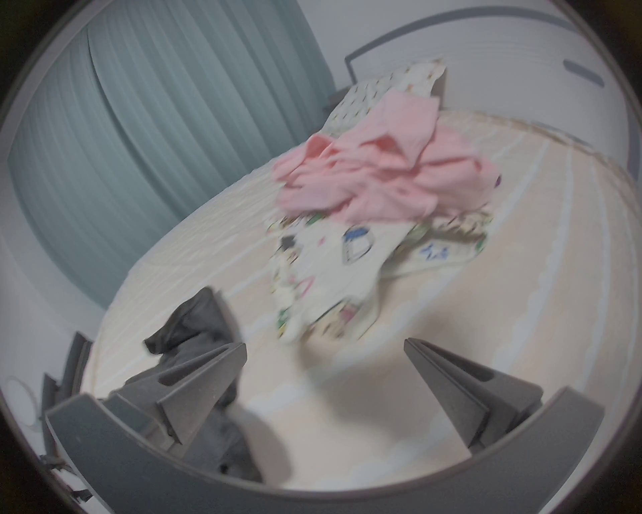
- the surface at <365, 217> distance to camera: 13 centimeters
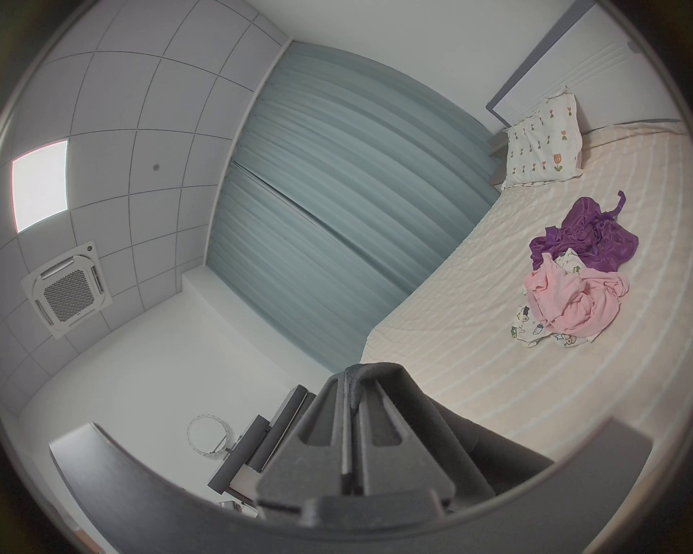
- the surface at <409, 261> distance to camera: 169 centimeters
